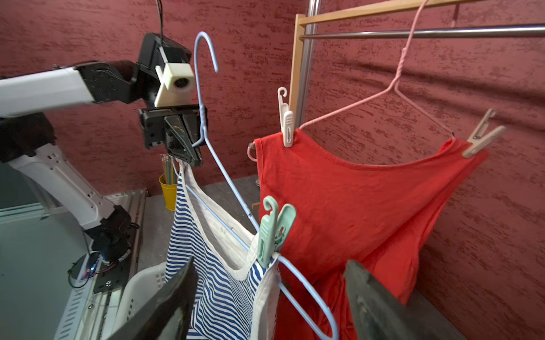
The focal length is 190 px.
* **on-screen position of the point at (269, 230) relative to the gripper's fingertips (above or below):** above
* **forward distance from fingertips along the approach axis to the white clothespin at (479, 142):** 0.22 m
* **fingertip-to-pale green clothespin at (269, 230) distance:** 0.04 m
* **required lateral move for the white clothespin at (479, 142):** right
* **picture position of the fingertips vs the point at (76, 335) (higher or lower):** higher
